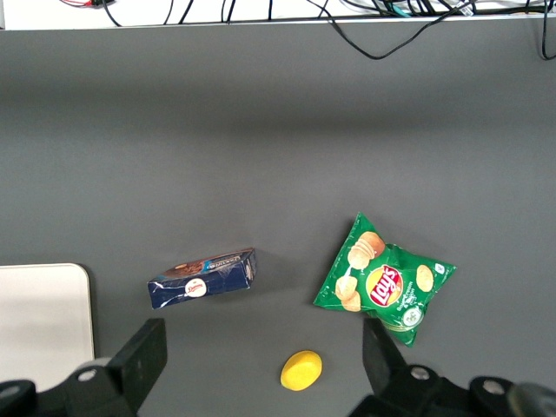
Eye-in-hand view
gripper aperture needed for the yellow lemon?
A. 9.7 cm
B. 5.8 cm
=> B
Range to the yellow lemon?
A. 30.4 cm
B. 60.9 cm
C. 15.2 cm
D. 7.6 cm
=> B
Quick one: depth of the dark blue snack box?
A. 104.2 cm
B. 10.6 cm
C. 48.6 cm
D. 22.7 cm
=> C
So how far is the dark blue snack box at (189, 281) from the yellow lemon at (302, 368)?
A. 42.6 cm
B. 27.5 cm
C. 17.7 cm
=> B
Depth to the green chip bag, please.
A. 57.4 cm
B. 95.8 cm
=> A
